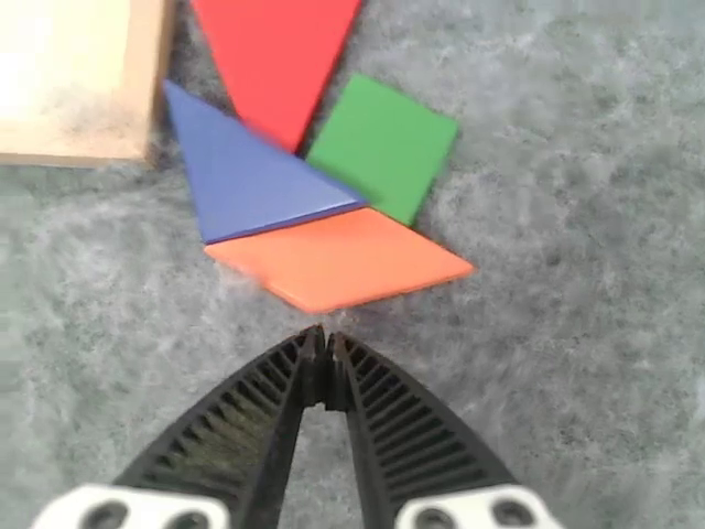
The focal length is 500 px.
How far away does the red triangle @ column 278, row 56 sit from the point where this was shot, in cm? About 14.8 centimetres.
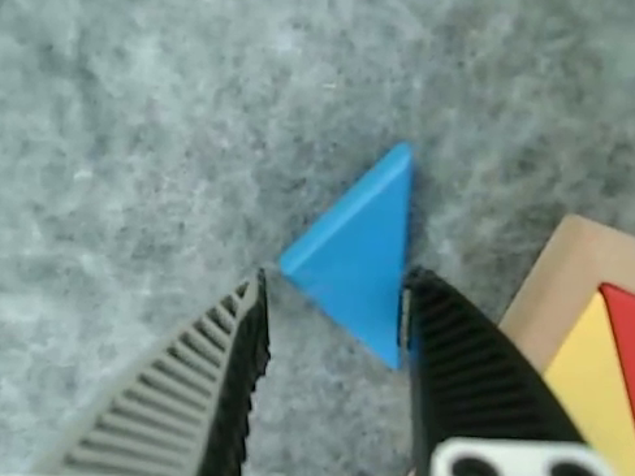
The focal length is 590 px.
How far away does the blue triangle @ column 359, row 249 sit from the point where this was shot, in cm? About 11.5 centimetres.
